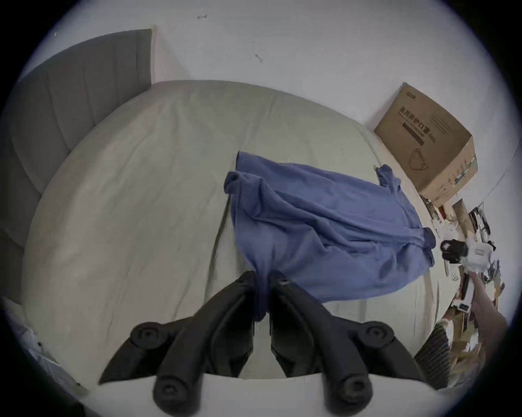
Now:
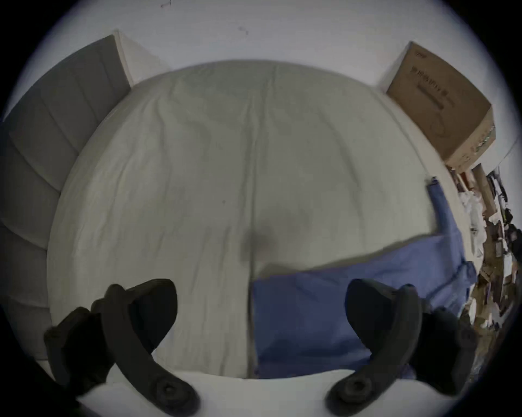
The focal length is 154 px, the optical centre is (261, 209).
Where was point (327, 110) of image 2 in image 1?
[309, 135]
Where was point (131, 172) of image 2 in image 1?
[145, 147]
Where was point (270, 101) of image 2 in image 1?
[264, 121]
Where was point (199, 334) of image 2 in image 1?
[167, 270]
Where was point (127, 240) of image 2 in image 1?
[130, 191]
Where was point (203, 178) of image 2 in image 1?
[201, 161]
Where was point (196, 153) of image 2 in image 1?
[199, 145]
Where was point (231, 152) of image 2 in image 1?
[226, 149]
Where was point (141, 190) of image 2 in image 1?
[151, 160]
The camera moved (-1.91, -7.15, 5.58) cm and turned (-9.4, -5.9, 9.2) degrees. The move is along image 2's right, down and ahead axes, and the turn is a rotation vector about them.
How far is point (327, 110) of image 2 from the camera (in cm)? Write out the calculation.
Same point in image 1: (309, 135)
Lens distortion: too large to triangulate
Depth ≈ 30.6 cm
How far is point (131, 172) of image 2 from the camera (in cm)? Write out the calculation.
Same point in image 1: (145, 147)
Lens distortion: too large to triangulate
Depth ≈ 20.0 cm
